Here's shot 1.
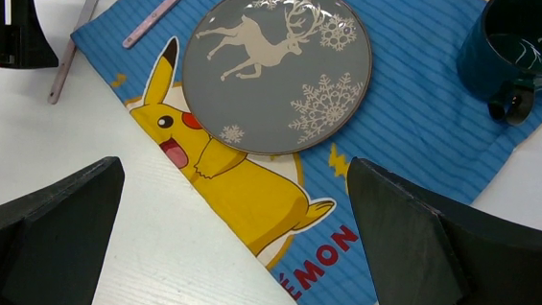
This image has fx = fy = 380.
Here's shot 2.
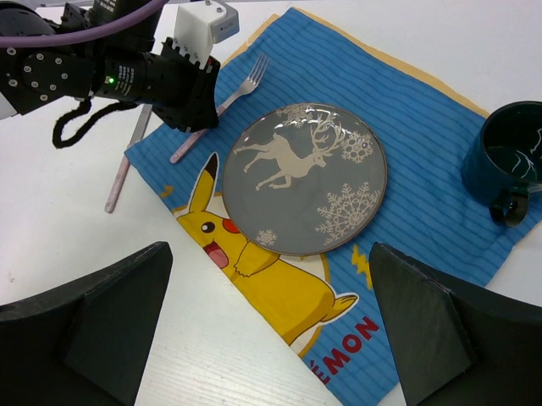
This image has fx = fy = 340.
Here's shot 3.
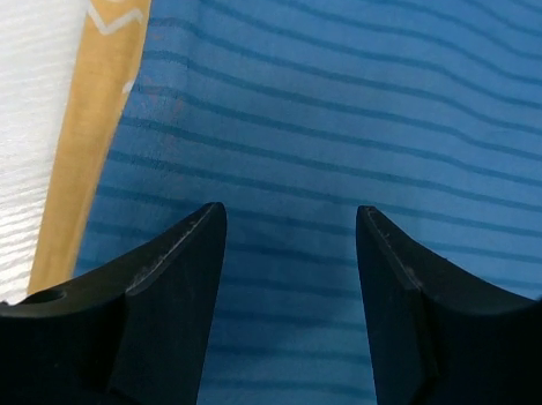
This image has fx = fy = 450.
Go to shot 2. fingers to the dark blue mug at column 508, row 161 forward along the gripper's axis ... 20.7 cm
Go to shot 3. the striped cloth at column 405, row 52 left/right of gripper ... right
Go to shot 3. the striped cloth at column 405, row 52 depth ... 18.4 cm
